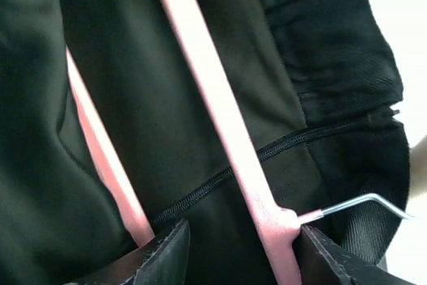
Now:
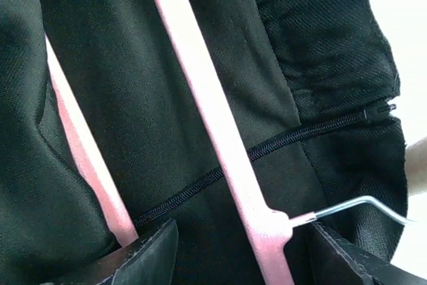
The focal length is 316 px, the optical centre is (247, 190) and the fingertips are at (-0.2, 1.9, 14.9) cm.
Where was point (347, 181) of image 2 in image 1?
[352, 181]
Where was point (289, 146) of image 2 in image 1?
[296, 148]
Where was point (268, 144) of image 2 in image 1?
[275, 146]
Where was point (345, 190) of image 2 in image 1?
[351, 189]
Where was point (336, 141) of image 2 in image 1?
[340, 143]
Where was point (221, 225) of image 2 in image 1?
[232, 223]
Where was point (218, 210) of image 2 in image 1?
[229, 209]
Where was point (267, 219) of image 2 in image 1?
[276, 216]
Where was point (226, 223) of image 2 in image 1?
[237, 221]
